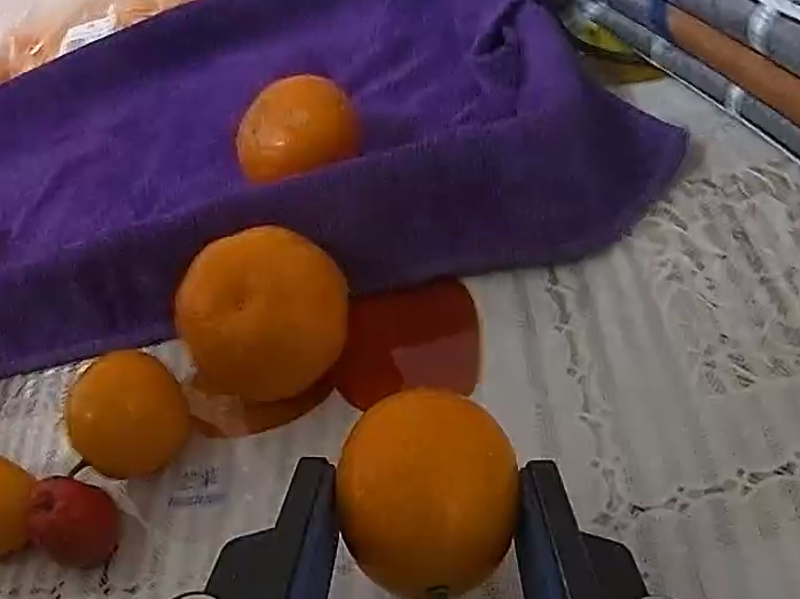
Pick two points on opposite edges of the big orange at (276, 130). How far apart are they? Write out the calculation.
Real size ~ 4.0 cm
Edges: (236, 144), (351, 106)
Apparent size = sqrt((351 - 236)**2 + (144 - 106)**2) = 121 px
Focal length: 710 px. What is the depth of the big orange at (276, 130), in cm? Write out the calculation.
Depth = focal length * real size / apparent size = 710 * 4.0 / 121 = 23.5 cm
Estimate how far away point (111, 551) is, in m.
0.155
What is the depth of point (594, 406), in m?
0.156
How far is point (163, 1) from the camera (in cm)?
37.9
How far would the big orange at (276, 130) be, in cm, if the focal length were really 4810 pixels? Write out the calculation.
Depth = focal length * real size / apparent size = 4810 * 4.0 / 121 = 159.0 cm
